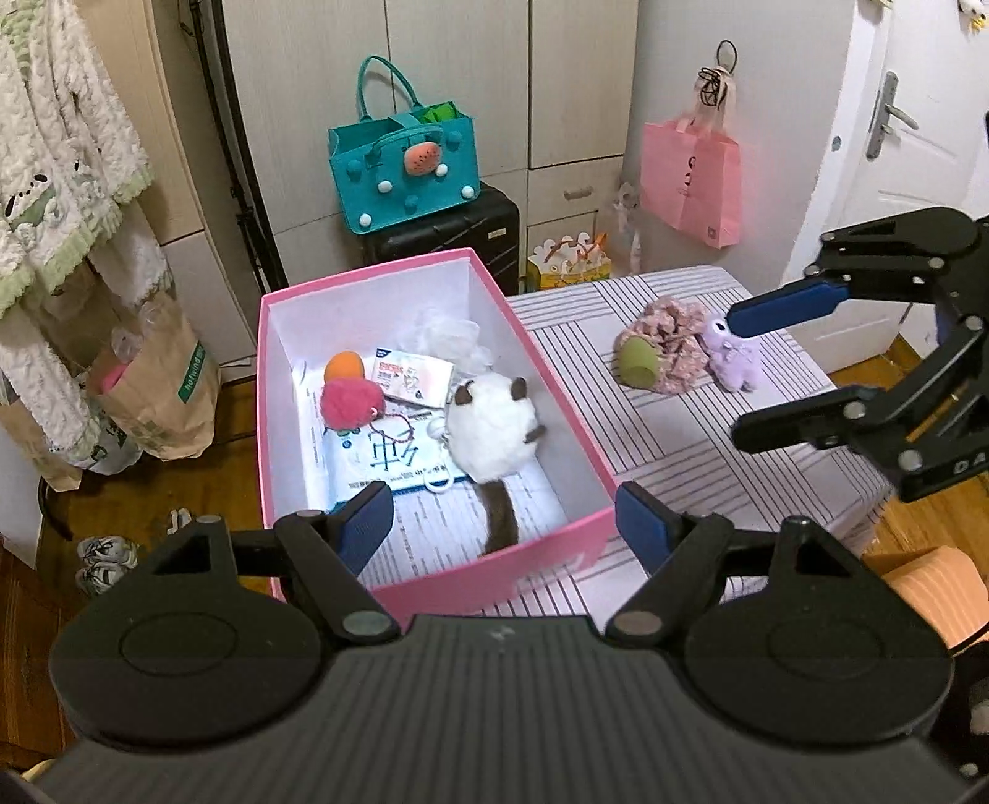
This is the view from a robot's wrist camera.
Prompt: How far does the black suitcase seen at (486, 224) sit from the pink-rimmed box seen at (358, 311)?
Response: A string stretched from the pink-rimmed box seen at (358, 311) to the black suitcase seen at (486, 224) would measure 0.611 metres.

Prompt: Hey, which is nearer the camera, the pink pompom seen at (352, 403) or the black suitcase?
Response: The nearer to the camera, of the pink pompom seen at (352, 403) and the black suitcase, is the pink pompom.

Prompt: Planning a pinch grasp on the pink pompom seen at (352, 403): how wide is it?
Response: The physical width of the pink pompom seen at (352, 403) comes out to 0.054 metres.

